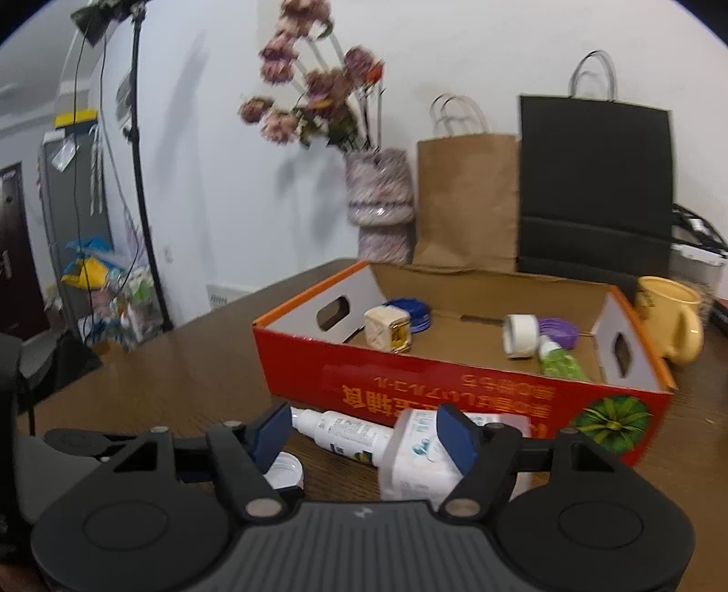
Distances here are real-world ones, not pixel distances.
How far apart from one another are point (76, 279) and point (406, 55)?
2426mm

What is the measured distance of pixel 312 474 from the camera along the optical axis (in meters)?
0.216

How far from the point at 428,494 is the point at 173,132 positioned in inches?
60.88

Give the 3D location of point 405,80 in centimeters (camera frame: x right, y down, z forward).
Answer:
(8.2, -50.8, 55.3)

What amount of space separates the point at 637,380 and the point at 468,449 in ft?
0.665

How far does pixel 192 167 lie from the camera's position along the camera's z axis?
1077 millimetres

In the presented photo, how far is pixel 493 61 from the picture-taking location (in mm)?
443

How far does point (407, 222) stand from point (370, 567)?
64.1 cm

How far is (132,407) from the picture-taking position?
292mm

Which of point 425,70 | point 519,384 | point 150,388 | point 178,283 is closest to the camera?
point 519,384

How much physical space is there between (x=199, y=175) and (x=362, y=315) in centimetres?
105.9

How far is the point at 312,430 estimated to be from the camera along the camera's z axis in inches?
9.16

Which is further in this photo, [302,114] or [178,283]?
[178,283]

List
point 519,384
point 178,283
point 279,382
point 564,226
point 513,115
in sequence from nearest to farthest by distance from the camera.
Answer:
point 519,384 < point 279,382 < point 564,226 < point 513,115 < point 178,283

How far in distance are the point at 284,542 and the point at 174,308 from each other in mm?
1896

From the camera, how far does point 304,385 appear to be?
279mm

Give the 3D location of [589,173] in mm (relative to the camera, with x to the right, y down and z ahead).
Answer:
(319, -222, 367)

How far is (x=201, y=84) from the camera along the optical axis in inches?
34.66

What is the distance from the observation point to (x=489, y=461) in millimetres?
74

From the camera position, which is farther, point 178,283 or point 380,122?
point 178,283

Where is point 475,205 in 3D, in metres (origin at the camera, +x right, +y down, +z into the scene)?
(0.186, -0.210, 0.528)

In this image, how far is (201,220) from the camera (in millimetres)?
1157

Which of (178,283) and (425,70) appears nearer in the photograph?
(425,70)
